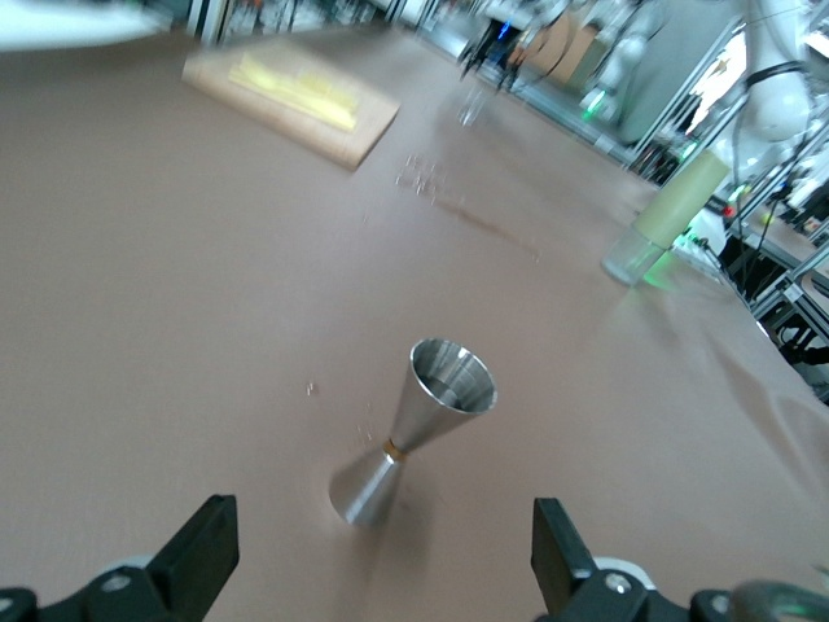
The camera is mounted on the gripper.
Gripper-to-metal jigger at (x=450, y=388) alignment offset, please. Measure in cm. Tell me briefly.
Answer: 2.7 centimeters to the right and 1.5 centimeters up, roughly.
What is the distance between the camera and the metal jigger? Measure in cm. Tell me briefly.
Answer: I'd estimate 26.7 centimeters.
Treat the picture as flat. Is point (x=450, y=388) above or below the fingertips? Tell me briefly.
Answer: In the picture, point (x=450, y=388) is above the fingertips.
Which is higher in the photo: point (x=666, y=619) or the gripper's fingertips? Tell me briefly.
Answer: The gripper's fingertips are higher in the photo.
